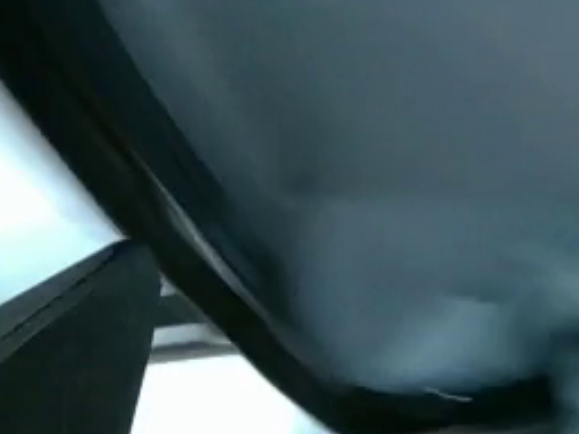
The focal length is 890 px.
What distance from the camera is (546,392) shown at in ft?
1.223

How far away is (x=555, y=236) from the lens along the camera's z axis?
0.361 meters

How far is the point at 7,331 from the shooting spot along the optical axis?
0.109 m

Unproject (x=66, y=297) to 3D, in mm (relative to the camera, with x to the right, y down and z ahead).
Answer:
(-29, 10, 121)

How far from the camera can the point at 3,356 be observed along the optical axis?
0.101m

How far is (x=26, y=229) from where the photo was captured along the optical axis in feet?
1.512

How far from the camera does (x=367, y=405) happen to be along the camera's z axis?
14.50 inches

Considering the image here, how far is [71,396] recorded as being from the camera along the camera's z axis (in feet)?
0.394

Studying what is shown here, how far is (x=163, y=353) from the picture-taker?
47.4 centimetres

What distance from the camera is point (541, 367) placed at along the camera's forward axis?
373 mm

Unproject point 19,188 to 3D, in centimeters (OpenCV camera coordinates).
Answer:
(-13.4, -1.5, 46.4)
